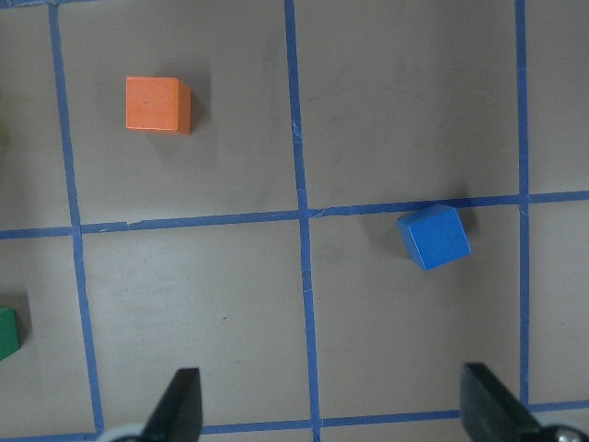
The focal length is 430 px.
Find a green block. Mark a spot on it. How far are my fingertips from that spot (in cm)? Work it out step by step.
Where the fingertips would meet: pixel (327, 375), depth ≈ 16.0 cm
Green block: pixel (9, 336), depth ≈ 45.9 cm
Ahead = object depth − fingertip depth = 45.9 − 16.0 = 29.9 cm
Right of the fingertips ≈ -32.1 cm
Down from the fingertips ≈ 6.7 cm
Distance = √(ahead² + right² + down²) = √(29.9² + (-32.1)² + 6.7²) = 44.4 cm
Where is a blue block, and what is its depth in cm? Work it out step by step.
Pixel: (433, 232)
Edge pixels: (407, 246), (462, 226)
Span in pixels = √((462 − 407)² + (246 − 226)²) = 59 px
Real span ≈ 5.7 cm
Depth = focal length × real span / span in pixels = 430 × 5.7 / 59 = 41.5 cm
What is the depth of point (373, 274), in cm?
46.7
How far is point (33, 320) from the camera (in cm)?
47.1
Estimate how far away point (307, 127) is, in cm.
45.0
